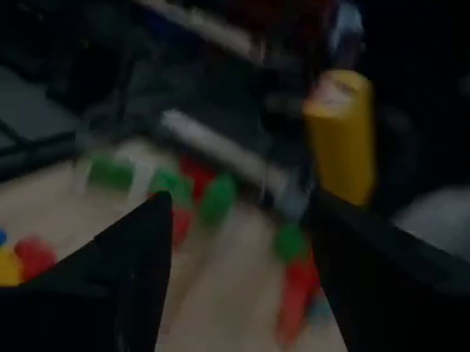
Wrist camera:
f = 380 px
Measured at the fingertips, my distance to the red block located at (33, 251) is 330mm.
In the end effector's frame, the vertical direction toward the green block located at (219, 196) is down.
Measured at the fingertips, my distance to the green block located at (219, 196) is 439mm.
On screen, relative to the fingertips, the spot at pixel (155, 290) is lower.
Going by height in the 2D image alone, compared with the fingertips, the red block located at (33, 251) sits lower.
